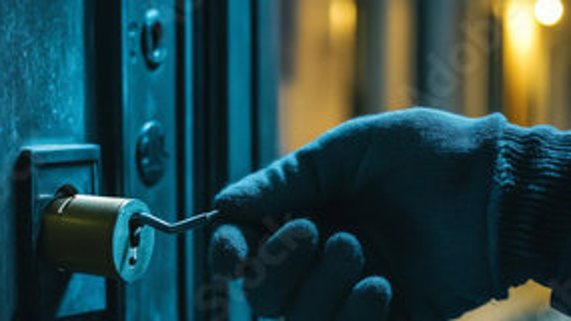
- i need the depth for the ribbed cuff of sleeve
A) 15cm
B) 7cm
C) 67cm
D) 31cm
- C
- Report the depth value at the gloved hand.
A) 70cm
B) 35cm
- A
- Depth reading at point (257,133)?
A) 73cm
B) 144cm
C) 37cm
- A
- Using depth, how far is the ribbed cuff of sleeve at (539,197) from the gloved hand at (401,225)?
A) 28cm
B) 18cm
C) 11cm
D) 7cm
- D
- Camera-to-point (117,135) range?
A) 63cm
B) 96cm
C) 147cm
- A
- How far does the camera sit from point (319,255)?
A) 46cm
B) 32cm
C) 95cm
D) 66cm
- D
- What depth would a depth sensor at the camera report for point (137,33)?
A) 43cm
B) 64cm
- B
